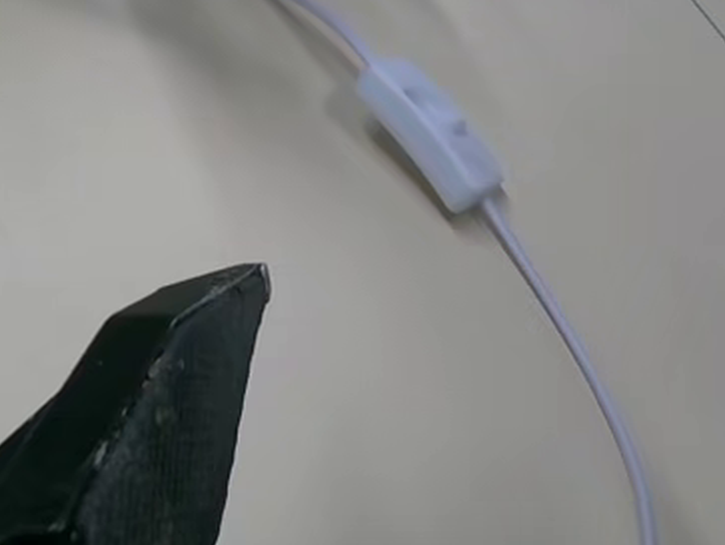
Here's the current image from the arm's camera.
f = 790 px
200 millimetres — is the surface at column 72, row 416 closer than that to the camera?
yes
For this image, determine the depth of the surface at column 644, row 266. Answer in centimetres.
around 26.3 centimetres
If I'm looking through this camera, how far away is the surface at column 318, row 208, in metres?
around 0.266 metres
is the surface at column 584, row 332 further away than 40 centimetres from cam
no
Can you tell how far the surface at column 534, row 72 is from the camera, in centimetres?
around 30.5 centimetres
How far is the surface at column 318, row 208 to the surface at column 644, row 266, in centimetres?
around 11.3 centimetres
